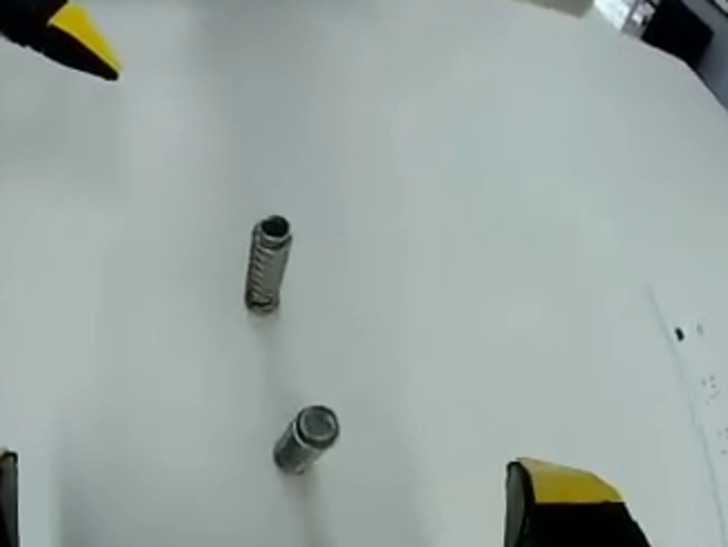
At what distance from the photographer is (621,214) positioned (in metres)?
0.346

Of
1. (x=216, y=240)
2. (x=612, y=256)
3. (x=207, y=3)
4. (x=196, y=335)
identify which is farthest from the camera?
(x=207, y=3)

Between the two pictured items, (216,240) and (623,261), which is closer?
(216,240)

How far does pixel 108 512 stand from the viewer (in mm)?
149

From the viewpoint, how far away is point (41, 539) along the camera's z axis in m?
0.133

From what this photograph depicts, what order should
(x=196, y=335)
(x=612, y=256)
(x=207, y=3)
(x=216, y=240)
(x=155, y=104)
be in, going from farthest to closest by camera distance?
(x=207, y=3) → (x=612, y=256) → (x=155, y=104) → (x=216, y=240) → (x=196, y=335)

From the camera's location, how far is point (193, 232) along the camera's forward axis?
0.231 m

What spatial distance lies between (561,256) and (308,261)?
16.9 centimetres

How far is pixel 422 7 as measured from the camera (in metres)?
0.460

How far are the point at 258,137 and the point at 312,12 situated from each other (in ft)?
0.642

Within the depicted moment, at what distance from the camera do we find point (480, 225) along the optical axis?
28.9 cm

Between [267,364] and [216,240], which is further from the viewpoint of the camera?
[216,240]

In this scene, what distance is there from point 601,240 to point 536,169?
0.238 feet

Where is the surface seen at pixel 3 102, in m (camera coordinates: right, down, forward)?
(-0.245, -0.123, 0.245)

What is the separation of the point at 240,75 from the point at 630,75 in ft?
1.773

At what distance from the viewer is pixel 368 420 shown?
0.668ft

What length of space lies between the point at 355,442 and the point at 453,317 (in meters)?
0.086

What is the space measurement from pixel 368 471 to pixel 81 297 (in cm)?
15.4

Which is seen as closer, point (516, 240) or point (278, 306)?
point (278, 306)

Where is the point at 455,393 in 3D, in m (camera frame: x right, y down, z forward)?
(0.046, 0.057, 0.222)

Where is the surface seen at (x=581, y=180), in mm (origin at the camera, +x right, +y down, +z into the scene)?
(179, -71, 352)

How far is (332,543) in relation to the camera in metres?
0.170

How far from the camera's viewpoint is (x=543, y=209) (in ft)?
1.038
